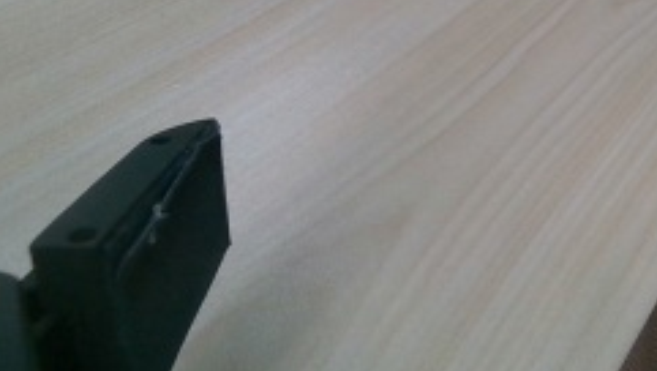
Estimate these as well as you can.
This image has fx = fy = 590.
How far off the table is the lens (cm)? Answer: 14.5cm
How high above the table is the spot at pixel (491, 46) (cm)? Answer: 0.0cm
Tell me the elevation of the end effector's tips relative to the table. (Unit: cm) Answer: 5.4cm
